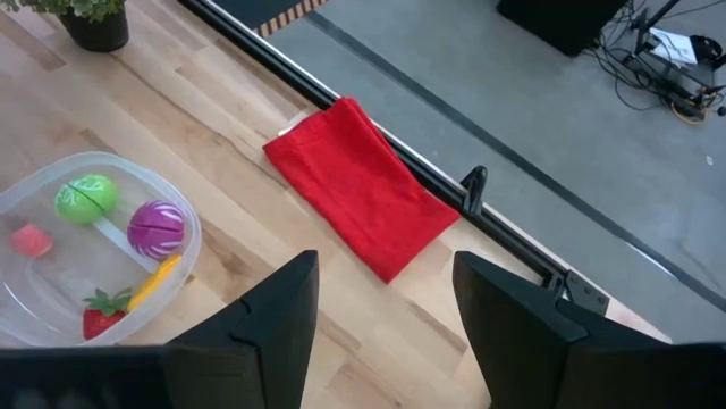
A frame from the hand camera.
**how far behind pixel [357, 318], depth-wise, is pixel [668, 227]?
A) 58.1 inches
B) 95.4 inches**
A

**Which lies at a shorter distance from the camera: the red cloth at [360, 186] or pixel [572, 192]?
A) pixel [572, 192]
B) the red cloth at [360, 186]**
B

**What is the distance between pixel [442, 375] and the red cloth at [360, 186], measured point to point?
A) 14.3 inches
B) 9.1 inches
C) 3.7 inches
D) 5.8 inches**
B

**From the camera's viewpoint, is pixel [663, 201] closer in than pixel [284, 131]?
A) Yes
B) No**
B

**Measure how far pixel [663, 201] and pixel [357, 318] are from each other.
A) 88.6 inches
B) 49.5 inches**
A

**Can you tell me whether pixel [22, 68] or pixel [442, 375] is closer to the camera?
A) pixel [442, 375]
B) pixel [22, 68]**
A

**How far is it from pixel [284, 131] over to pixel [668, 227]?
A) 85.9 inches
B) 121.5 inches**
A

